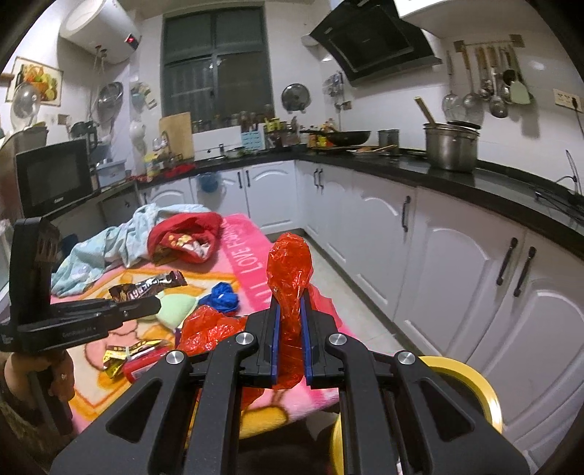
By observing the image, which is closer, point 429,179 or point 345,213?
point 429,179

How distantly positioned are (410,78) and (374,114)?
0.472m

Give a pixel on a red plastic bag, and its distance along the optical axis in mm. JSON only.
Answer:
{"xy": [288, 270], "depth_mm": 118}

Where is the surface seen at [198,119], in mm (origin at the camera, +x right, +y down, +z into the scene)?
(-931, -1224, 1909)

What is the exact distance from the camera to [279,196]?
1.778 m

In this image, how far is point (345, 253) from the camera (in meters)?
1.236

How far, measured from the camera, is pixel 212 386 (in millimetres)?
52

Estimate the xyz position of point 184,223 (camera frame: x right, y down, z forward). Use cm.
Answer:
(-28.5, -4.3, 55.6)

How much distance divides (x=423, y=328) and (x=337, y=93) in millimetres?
2051

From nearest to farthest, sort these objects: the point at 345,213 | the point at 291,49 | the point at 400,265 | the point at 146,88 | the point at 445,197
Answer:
the point at 445,197 → the point at 400,265 → the point at 345,213 → the point at 146,88 → the point at 291,49

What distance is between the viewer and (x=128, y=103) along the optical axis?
4.254ft

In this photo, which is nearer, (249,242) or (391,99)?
(249,242)

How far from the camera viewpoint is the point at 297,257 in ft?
0.401

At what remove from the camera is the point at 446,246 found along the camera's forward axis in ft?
1.775

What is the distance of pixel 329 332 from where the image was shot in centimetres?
8.6

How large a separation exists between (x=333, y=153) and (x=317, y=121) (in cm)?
118.9

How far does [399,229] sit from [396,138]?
26.19 inches

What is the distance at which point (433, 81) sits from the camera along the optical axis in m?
0.814
